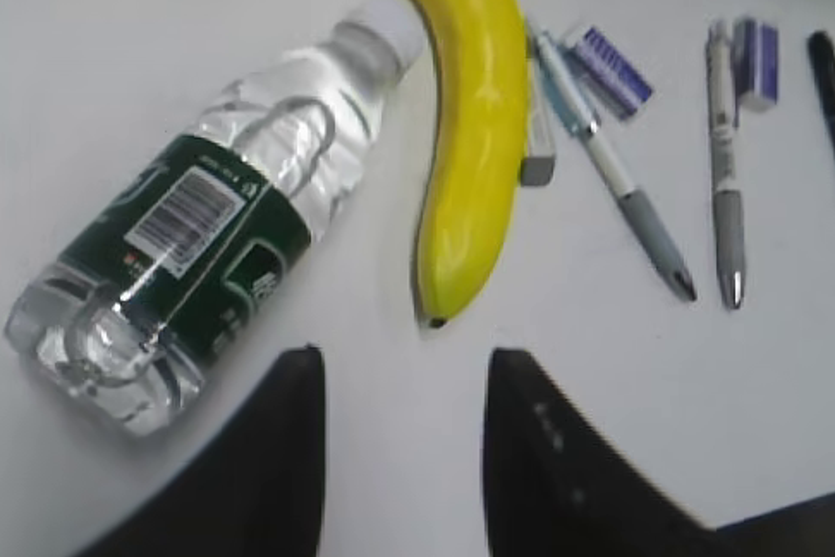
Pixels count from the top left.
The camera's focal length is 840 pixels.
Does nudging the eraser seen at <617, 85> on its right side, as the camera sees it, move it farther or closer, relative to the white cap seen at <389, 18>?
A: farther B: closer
B
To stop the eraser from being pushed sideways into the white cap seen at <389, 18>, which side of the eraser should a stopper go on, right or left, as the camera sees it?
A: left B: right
A
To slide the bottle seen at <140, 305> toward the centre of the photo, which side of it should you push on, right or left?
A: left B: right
A
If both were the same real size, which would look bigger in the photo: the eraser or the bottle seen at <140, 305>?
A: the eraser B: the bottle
B
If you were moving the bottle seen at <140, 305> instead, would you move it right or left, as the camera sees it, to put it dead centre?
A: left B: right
B
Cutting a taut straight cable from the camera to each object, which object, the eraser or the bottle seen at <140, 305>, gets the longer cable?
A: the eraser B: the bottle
A
